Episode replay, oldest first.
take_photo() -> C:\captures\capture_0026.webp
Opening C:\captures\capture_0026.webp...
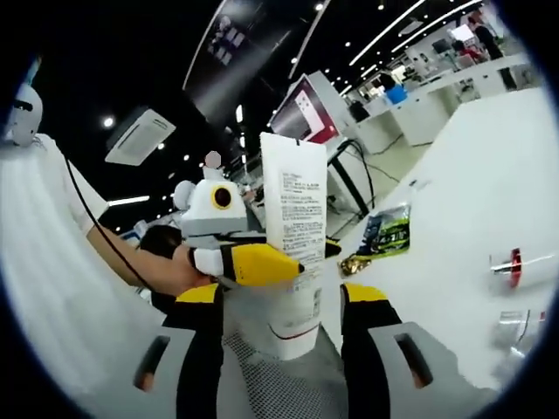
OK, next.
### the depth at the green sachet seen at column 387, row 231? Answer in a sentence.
The distance from the camera to the green sachet seen at column 387, row 231 is 0.331 m.

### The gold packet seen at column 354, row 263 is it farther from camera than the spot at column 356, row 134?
No

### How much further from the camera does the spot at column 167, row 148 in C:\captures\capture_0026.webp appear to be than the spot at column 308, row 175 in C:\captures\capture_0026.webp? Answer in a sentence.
The distance from the camera to the spot at column 167, row 148 in C:\captures\capture_0026.webp exceeds that to the spot at column 308, row 175 in C:\captures\capture_0026.webp by 2.862 m.

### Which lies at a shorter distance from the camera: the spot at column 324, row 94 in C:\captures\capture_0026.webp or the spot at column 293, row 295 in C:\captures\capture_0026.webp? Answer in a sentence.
Checking the spot at column 324, row 94 in C:\captures\capture_0026.webp against the spot at column 293, row 295 in C:\captures\capture_0026.webp, the one with less depth is the spot at column 293, row 295 in C:\captures\capture_0026.webp.

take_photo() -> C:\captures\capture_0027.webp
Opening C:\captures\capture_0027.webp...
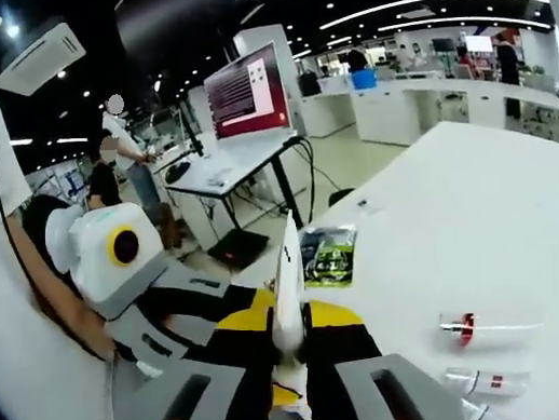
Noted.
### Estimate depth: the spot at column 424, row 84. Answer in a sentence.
Measured from the camera, the spot at column 424, row 84 is 2.064 m away.

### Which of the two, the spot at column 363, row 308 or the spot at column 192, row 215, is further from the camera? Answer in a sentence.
Of the spot at column 363, row 308 and the spot at column 192, row 215, the more remote from the camera is the spot at column 192, row 215.

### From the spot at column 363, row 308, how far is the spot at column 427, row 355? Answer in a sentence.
distance from the spot at column 363, row 308 to the spot at column 427, row 355 is roughly 0.123 m

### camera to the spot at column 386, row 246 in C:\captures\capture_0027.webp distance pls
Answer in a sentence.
The z-distance from the camera to the spot at column 386, row 246 in C:\captures\capture_0027.webp is 0.378 m.

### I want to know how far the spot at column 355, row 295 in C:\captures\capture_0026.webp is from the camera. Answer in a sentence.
Measured from the camera, the spot at column 355, row 295 in C:\captures\capture_0026.webp is 0.084 m away.

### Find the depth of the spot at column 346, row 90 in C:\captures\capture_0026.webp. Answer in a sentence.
The depth of the spot at column 346, row 90 in C:\captures\capture_0026.webp is 4.229 m.

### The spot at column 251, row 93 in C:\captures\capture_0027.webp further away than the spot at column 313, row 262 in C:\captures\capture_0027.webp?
Yes

